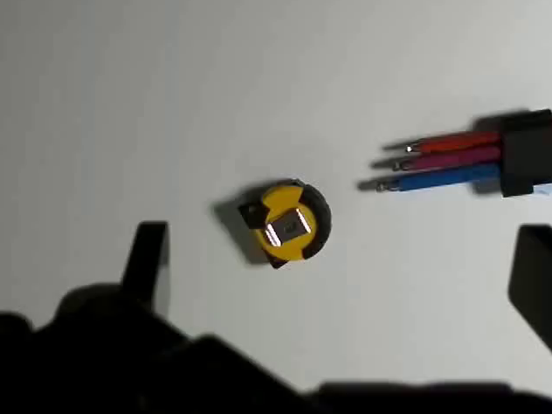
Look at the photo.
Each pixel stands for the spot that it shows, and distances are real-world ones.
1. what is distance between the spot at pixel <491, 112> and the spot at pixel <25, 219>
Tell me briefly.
Roughly 44.6 centimeters.
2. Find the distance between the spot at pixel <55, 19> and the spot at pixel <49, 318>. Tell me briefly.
~29.9 centimeters
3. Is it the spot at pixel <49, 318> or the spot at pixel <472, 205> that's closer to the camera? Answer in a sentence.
The spot at pixel <472, 205> is closer to the camera.
